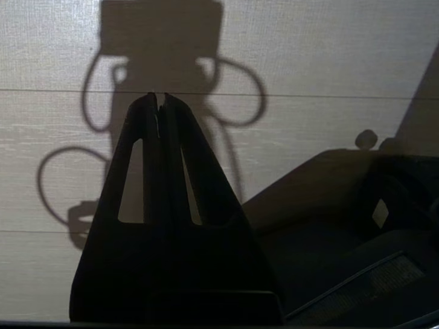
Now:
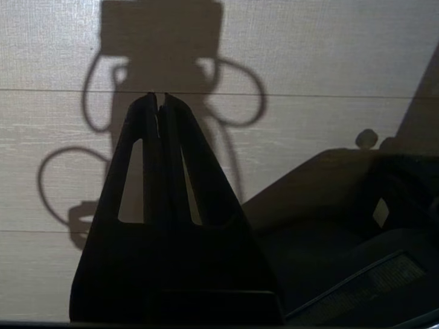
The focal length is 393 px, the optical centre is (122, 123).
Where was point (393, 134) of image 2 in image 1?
[392, 135]
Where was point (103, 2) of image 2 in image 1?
[103, 2]
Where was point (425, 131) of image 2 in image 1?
[424, 131]
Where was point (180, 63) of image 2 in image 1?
[180, 62]
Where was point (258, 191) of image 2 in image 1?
[258, 191]
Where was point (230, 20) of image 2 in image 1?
[230, 21]
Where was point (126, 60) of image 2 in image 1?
[126, 59]
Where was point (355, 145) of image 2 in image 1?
[355, 146]
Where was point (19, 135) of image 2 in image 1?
[18, 135]
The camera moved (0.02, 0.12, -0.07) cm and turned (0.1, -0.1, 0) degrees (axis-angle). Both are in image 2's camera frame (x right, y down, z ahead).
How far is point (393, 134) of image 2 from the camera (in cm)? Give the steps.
In image 1: (392, 135)
Lens distortion: small
Without the rotation = (392, 135) rotated by (-0.1, 0.1, 0) degrees = (393, 136)
Disparity in y = 136 - 134 = 2 px, too small to triangulate
Depth ~ 46.8 cm
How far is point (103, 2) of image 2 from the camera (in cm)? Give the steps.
In image 1: (103, 2)
Lens distortion: small
Without the rotation = (103, 2) rotated by (-0.1, 0.1, 0) degrees = (104, 3)
Disparity in x = 104 - 103 = 1 px, too small to triangulate
Depth ~ 41.1 cm
